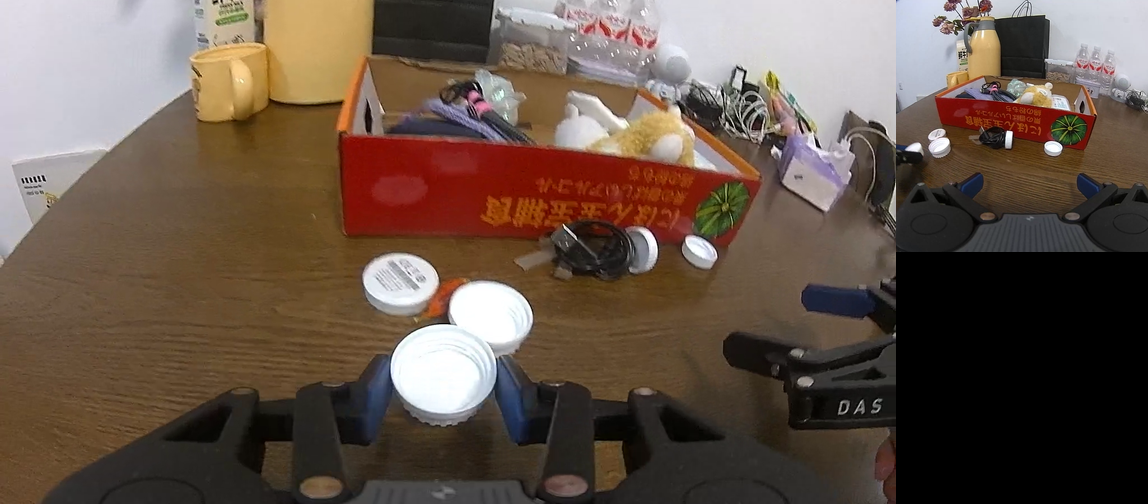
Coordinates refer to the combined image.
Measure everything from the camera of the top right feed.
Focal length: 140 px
quick q: the red cardboard box @ (1011, 120) under 4 in from the cam? Return a boolean.

false

quick q: the spot at pixel (1024, 160) under 4.8 in from the cam? Return a boolean.

false

quick q: the spot at pixel (1080, 34) under 10 in from the cam? Return a boolean.

false

quick q: the spot at pixel (998, 194) under 8 in from the cam? Return a boolean.

true

quick q: the spot at pixel (1000, 186) under 3 in from the cam? Return a boolean.

false

quick q: the spot at pixel (1040, 158) under 20 in from the cam? Return a boolean.

true

